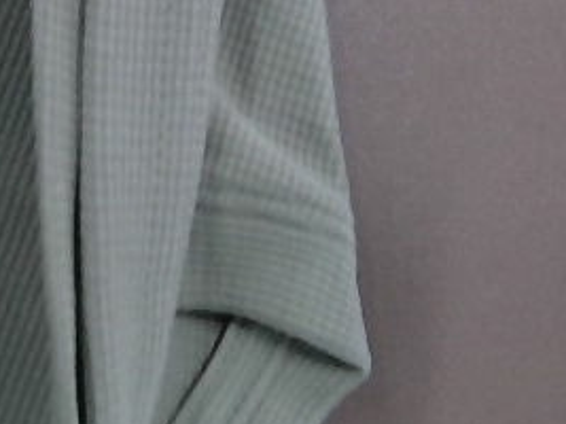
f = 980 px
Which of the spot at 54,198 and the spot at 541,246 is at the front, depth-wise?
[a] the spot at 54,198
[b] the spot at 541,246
[a] the spot at 54,198
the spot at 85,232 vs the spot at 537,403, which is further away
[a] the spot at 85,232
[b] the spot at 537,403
[b] the spot at 537,403
